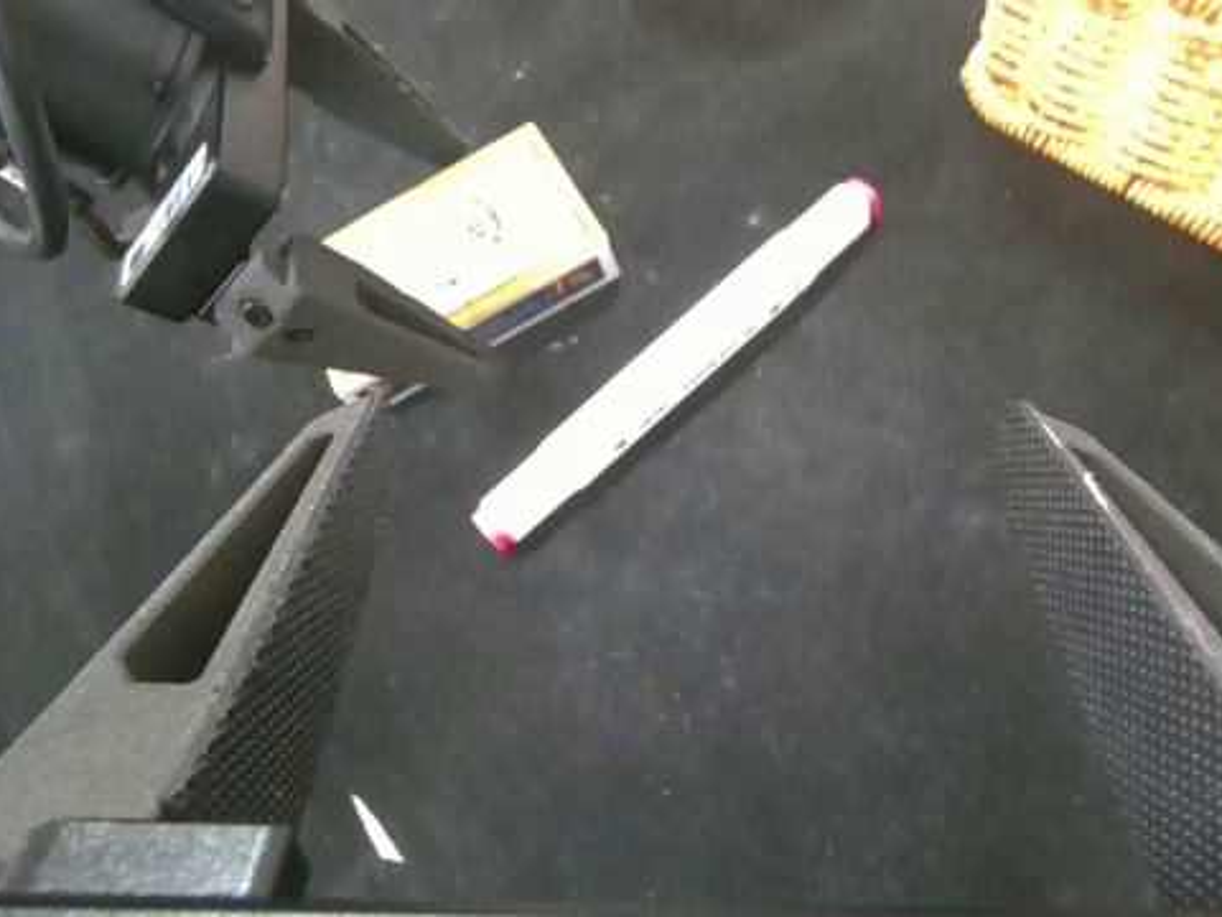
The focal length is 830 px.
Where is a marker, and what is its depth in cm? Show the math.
Position in the image: (782, 268)
Edge pixels: (484, 536), (873, 187)
Size in the image = sqrt((873 - 484)^2 + (536 - 187)^2) = 523 px
Real size: about 15.1 cm
Distance = focal length * real size / size in the image = 830 * 15.1 / 523 = 24.0 cm
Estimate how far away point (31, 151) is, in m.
0.143
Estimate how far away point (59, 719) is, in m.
0.075
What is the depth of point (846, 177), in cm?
25.9
